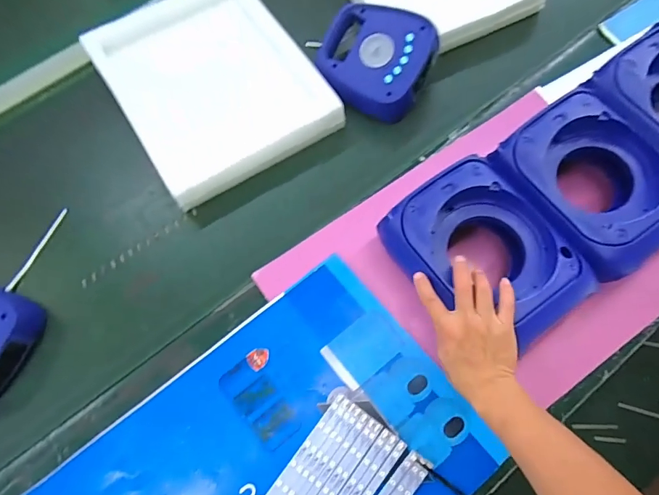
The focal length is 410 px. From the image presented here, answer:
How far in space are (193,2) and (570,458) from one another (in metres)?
0.818

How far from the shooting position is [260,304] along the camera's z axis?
1.822 feet

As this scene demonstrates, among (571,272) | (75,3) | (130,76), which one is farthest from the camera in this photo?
(75,3)

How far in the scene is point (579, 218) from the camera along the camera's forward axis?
1.623 ft

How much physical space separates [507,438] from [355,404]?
0.180 m

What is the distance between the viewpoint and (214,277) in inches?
22.38

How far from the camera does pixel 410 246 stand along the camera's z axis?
0.486 meters

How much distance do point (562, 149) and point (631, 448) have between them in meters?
1.032

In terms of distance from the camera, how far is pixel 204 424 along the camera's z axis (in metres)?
0.505

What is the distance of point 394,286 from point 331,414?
183 millimetres

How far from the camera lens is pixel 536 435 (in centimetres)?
35.3

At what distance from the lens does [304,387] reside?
0.515 m

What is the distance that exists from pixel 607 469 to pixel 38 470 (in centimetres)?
61.2

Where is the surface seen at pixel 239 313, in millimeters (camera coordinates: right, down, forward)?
(-121, 90, 550)

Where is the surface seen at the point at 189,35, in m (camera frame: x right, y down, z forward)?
(-0.224, -0.336, 0.707)

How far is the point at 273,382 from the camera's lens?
52.0 cm

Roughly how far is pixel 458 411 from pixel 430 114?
441 millimetres

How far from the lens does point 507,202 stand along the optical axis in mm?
499

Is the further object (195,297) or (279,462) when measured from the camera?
(195,297)

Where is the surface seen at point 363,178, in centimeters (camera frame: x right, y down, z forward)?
(5.2, -10.1, 62.5)

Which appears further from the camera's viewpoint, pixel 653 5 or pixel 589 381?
pixel 653 5

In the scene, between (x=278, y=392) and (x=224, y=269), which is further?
(x=224, y=269)

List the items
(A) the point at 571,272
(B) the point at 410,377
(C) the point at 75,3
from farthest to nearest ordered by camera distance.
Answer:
(C) the point at 75,3, (B) the point at 410,377, (A) the point at 571,272
